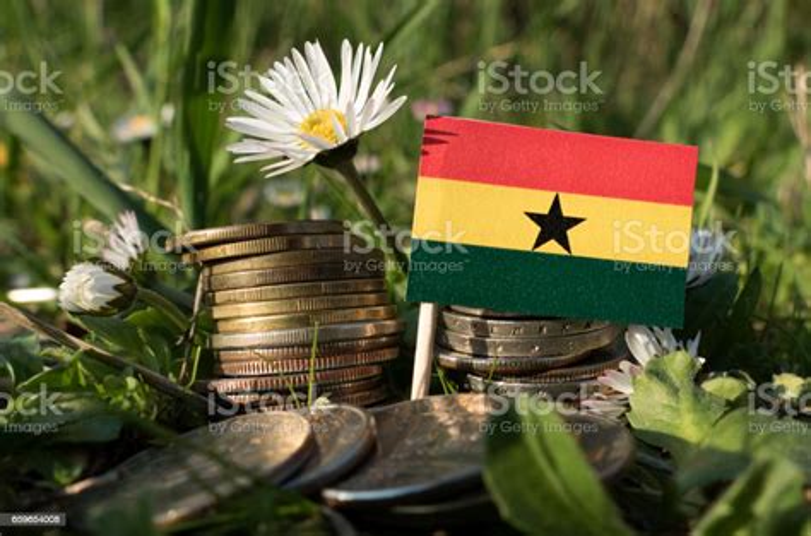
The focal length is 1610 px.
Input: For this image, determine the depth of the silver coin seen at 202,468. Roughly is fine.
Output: 178 millimeters
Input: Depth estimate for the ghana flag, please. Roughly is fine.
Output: 200 millimeters
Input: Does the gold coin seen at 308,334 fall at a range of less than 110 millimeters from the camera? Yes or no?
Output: no
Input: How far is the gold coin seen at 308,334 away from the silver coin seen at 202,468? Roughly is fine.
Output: 27 millimeters
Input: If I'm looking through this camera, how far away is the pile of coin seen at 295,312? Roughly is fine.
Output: 200 millimeters
